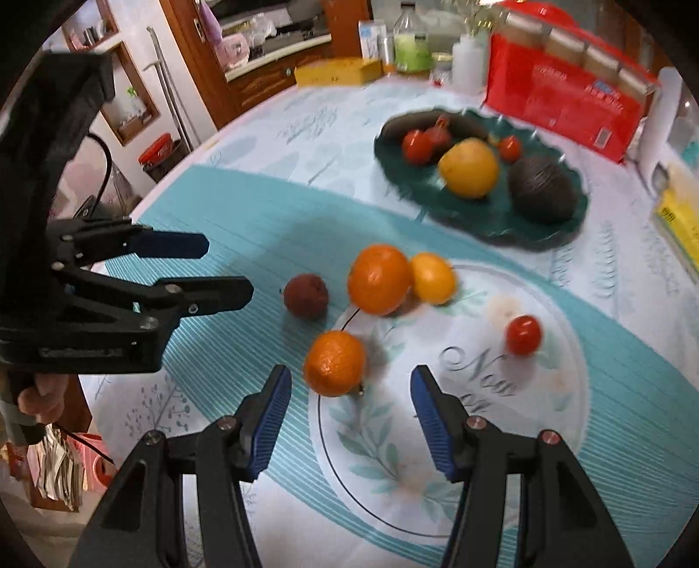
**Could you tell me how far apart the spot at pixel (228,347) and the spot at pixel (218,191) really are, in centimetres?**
About 22.1 centimetres.

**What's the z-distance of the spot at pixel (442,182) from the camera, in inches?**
About 9.2 inches.

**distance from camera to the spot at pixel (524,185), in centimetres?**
About 17.3 centimetres.

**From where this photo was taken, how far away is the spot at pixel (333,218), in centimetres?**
About 23.6 centimetres.

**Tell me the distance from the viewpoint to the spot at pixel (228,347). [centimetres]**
About 19.2 centimetres.

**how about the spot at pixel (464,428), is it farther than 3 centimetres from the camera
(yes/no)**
Yes.

